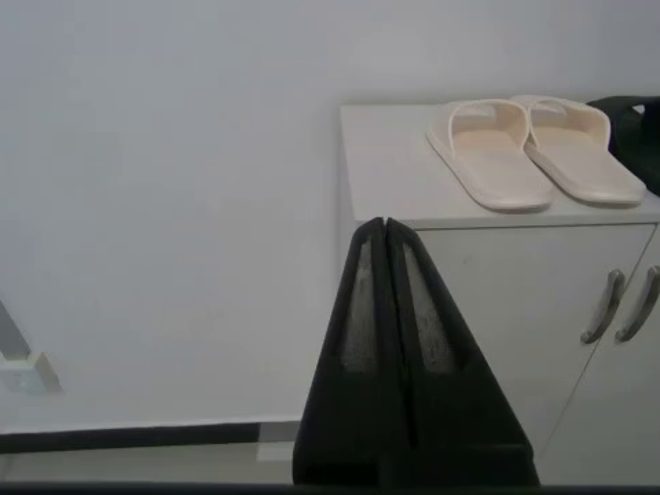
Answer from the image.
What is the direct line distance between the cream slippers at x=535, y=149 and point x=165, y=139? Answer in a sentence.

Measured point to point, the cream slippers at x=535, y=149 and point x=165, y=139 are 0.36m apart.

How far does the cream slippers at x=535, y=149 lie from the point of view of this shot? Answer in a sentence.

The z-distance from the camera to the cream slippers at x=535, y=149 is 0.34m.

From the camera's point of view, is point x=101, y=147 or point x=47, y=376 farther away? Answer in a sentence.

From the camera's viewpoint, the farther of point x=47, y=376 and point x=101, y=147 is point x=47, y=376.

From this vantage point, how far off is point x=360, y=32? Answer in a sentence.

Point x=360, y=32 sits 0.43m from the camera.

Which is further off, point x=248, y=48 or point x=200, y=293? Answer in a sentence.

As for point x=248, y=48 and point x=200, y=293, the farther away is point x=200, y=293.

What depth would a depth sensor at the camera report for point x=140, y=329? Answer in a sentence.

The estimated depth of point x=140, y=329 from the camera is 0.63m.

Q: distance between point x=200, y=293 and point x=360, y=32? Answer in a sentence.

Between point x=200, y=293 and point x=360, y=32, the distance is 0.38m.

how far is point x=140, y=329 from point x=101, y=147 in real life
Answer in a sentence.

In the real scene, point x=101, y=147 and point x=140, y=329 are separated by 0.26m, point to point.

